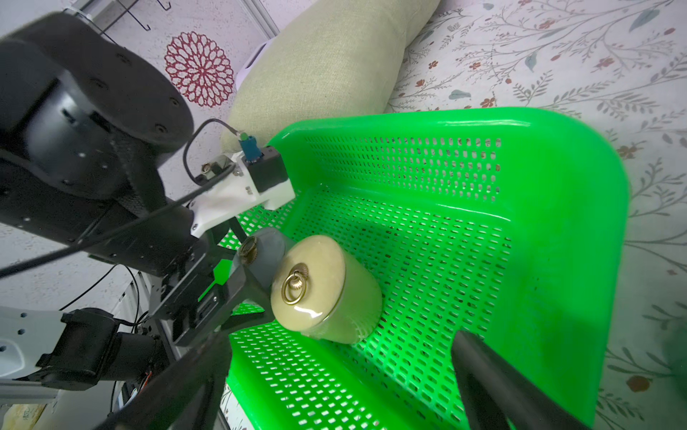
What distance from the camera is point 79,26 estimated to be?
0.347 ft

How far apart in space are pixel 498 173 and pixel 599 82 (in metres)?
0.174

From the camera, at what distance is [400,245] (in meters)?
0.279

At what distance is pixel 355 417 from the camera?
186mm

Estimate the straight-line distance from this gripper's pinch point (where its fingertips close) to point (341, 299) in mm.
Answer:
95

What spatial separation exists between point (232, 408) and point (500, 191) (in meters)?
0.381

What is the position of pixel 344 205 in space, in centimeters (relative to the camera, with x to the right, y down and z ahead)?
(0.6, -0.7, 35.6)

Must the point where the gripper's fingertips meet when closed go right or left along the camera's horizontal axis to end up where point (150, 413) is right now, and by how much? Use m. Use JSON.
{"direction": "left", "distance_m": 0.048}

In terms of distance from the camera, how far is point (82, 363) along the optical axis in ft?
1.050

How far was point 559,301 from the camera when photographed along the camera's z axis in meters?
0.131

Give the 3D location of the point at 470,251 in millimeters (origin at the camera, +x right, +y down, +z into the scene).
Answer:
(128, 38, 237)

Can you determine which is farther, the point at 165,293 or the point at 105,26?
the point at 105,26

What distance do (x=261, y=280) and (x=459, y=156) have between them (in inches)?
8.07

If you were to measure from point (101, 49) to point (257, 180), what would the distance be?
0.358 ft

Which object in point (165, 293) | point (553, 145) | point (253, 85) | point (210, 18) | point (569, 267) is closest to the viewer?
point (569, 267)

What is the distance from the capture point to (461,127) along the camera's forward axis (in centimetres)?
19.8

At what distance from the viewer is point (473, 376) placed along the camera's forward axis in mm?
81

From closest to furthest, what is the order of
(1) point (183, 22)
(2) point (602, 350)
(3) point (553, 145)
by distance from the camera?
1. (2) point (602, 350)
2. (3) point (553, 145)
3. (1) point (183, 22)

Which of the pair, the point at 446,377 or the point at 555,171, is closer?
the point at 555,171

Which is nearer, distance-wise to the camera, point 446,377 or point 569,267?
point 569,267

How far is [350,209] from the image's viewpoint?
1.140 ft

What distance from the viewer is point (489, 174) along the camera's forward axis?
21.2cm

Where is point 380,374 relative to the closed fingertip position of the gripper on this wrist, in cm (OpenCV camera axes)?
(3.7, 9.3, 13.0)

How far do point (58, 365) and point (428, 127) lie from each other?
513mm

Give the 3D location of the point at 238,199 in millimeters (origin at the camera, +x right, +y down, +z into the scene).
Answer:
(-85, -9, 201)

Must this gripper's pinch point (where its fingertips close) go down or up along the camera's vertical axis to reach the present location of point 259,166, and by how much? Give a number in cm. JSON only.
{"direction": "up", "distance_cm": 8.5}

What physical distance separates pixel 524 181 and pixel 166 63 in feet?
2.593
